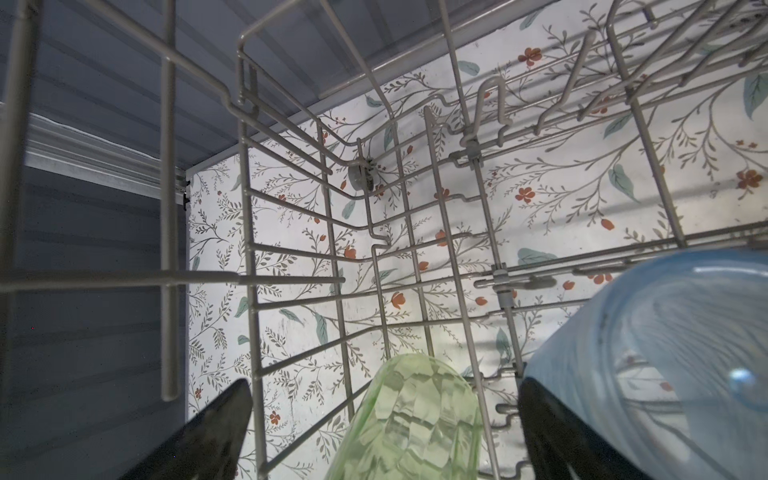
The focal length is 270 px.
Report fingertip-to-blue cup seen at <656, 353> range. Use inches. 3.1
